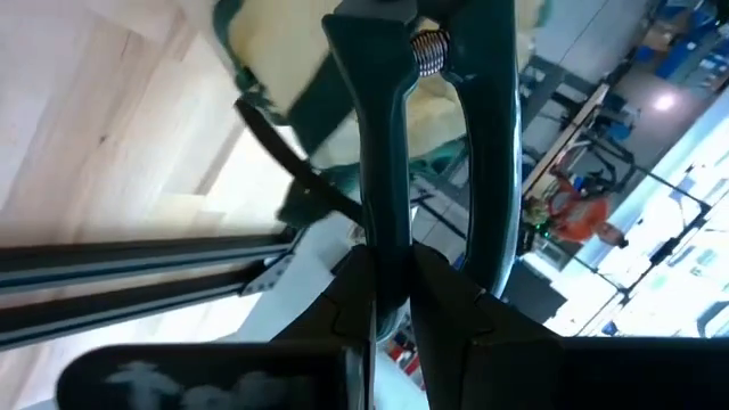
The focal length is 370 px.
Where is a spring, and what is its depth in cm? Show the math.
Pixel: (428, 43)
Endpoints: (427, 30), (438, 71)
Apparent span = √((438 - 427)² + (71 - 30)²) = 42 px
Actual span ≈ 1.1 cm
Depth = focal length · actual span / apparent span = 370 · 1.1 / 42 = 9.7 cm
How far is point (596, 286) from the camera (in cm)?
341.9
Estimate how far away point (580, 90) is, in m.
2.61
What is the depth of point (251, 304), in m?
0.52
